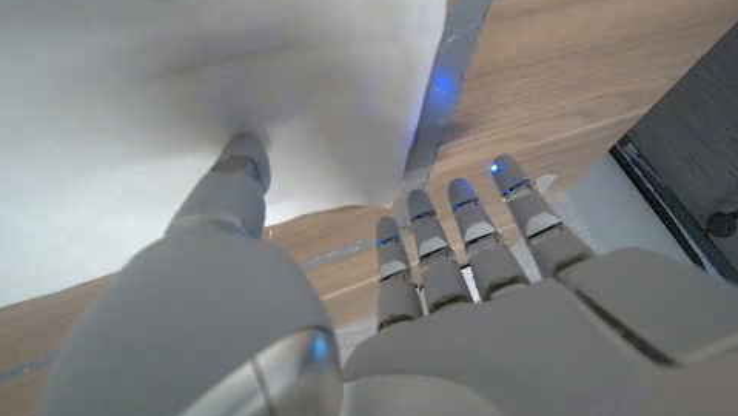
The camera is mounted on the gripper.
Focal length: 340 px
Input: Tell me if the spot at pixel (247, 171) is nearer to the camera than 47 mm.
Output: Nope.
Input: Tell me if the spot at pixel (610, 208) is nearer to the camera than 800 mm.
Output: Nope.
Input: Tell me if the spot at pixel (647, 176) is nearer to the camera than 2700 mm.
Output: Yep.
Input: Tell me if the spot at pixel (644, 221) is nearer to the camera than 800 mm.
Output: Nope.
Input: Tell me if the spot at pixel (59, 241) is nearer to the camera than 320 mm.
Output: Yep.
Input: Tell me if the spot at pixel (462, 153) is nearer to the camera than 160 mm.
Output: Nope.
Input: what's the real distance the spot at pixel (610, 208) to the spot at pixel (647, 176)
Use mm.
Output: 224
